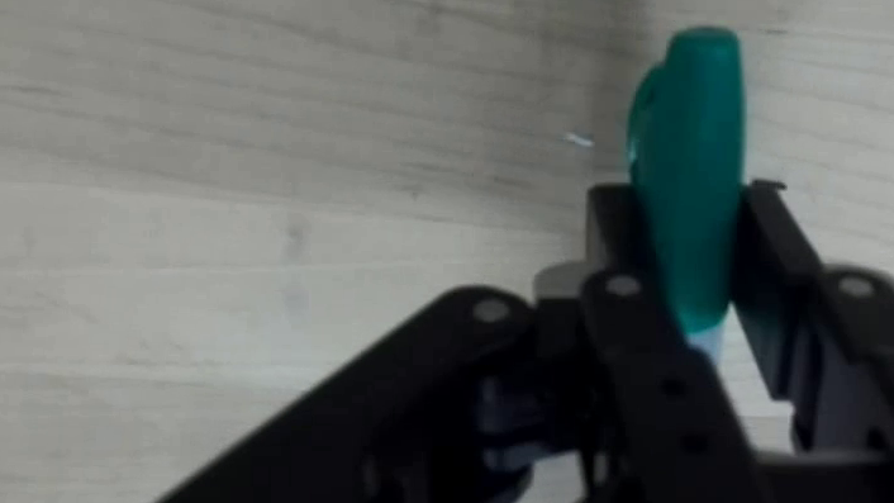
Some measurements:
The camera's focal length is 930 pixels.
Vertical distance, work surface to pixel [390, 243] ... 0 mm.
